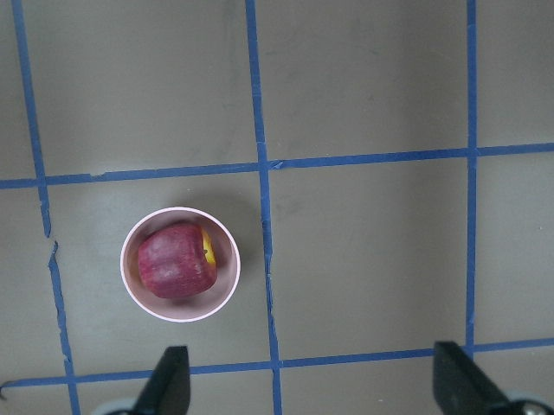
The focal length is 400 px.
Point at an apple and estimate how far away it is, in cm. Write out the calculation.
Location: (177, 268)
Edge pixels: (139, 270), (213, 252)
Span in pixels = sqrt((213 - 139)**2 + (270 - 252)**2) = 76 px
True span ~ 7.4 cm
Depth = focal length * true span / span in pixels = 400 * 7.4 / 76 = 38.9 cm
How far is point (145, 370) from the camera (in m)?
0.480
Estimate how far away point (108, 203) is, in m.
0.449
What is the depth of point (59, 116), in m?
0.432
